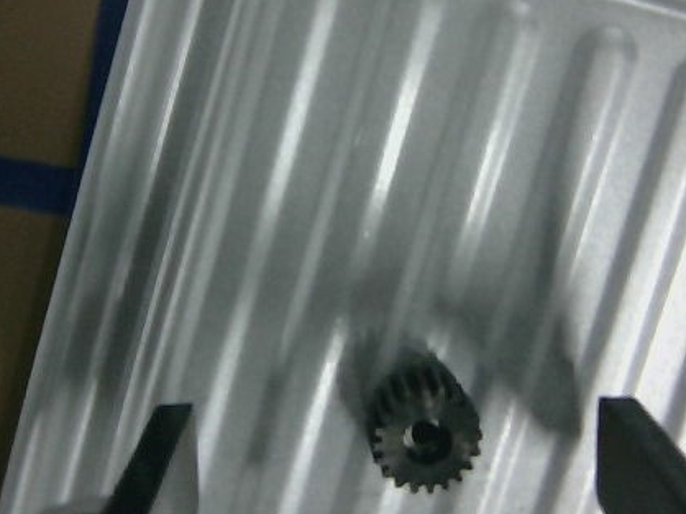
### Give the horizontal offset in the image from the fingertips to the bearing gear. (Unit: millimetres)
6 millimeters to the right

